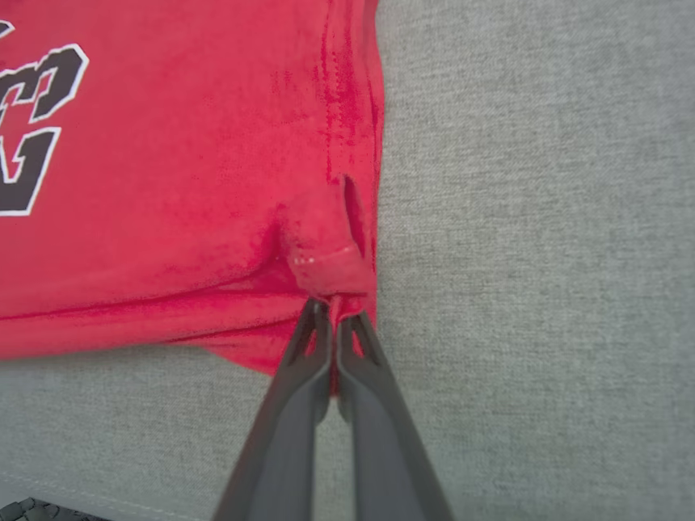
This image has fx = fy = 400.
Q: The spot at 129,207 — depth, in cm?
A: about 15.7 cm
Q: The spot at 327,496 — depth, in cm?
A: about 13.0 cm
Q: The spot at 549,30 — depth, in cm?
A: about 13.6 cm
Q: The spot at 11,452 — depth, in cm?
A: about 17.2 cm
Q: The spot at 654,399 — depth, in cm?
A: about 11.1 cm
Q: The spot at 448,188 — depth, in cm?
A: about 13.4 cm
